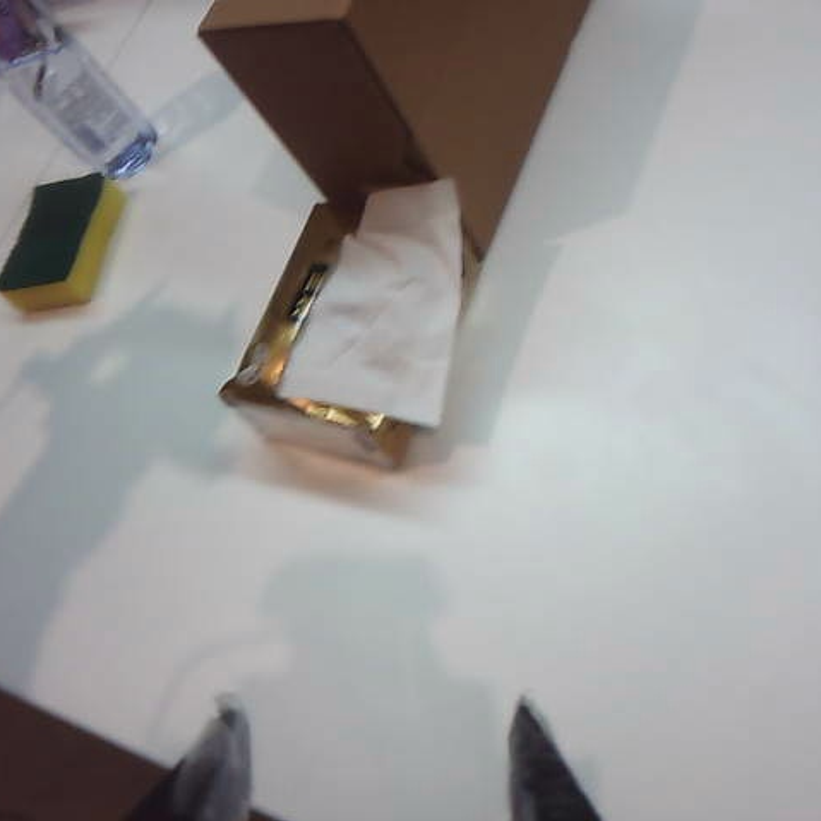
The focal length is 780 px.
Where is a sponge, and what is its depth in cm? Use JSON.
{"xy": [53, 266], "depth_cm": 58.9}
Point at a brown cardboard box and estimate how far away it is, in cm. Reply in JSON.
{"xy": [384, 93], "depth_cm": 37.2}
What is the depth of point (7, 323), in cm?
62.4
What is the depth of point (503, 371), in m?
0.443
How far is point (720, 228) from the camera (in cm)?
43.3
